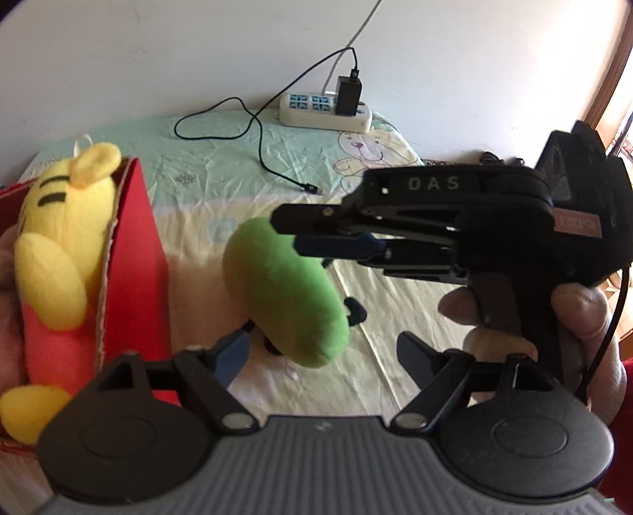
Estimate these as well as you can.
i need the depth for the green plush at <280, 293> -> Looks like 7.1 in.
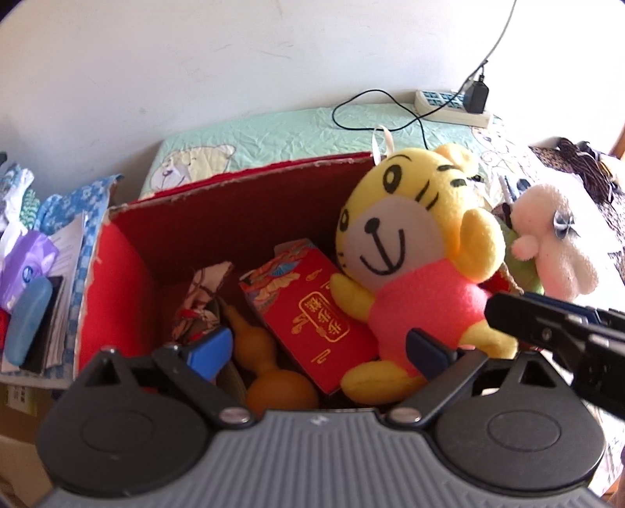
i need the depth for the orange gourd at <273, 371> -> Looks like 8.3 in.
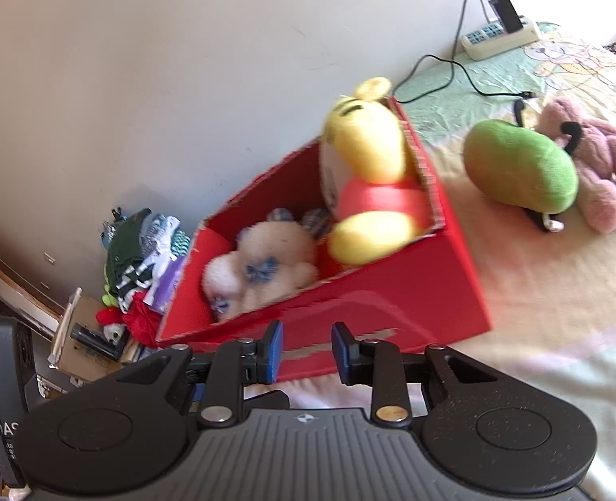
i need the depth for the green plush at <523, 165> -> Looks like 6.7 in.
